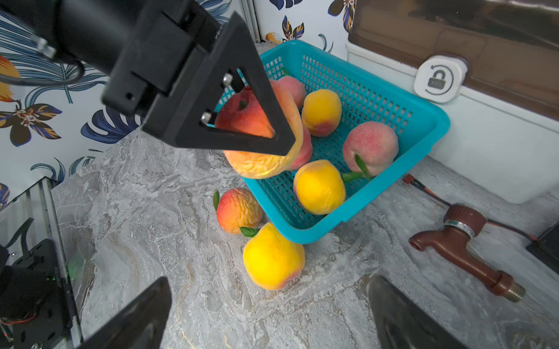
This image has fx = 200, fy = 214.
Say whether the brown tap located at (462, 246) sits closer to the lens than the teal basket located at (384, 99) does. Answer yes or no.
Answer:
Yes
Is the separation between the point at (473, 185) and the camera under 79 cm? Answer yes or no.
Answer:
Yes
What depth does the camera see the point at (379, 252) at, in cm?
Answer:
Roughly 29.4 cm from the viewpoint.
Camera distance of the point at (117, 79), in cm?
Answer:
Roughly 9.1 cm.
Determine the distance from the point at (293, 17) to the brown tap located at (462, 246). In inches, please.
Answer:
About 25.3 in apart.
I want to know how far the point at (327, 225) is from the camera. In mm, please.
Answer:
Estimated at 220 mm.
